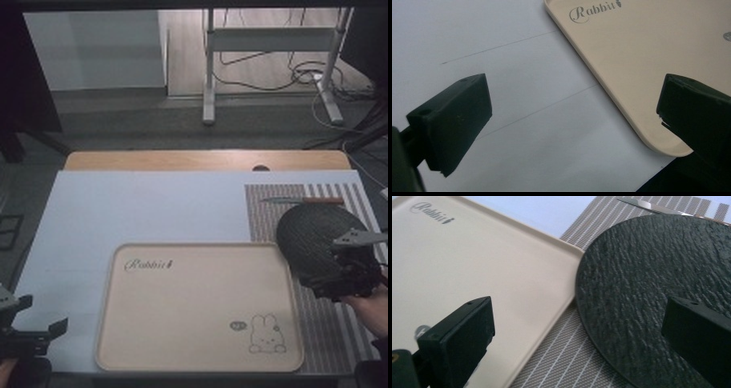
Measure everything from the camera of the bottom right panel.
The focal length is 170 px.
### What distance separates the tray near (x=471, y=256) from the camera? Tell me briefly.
Maybe 9.3 in.

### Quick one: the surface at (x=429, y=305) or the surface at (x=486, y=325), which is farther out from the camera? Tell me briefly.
Looks like the surface at (x=429, y=305).

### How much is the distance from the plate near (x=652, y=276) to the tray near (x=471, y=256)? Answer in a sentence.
I get 9.0 in.

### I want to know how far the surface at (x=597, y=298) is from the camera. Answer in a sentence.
The surface at (x=597, y=298) sits about 6.8 in away.

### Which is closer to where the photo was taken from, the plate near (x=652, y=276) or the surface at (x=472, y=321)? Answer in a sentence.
It's the surface at (x=472, y=321).

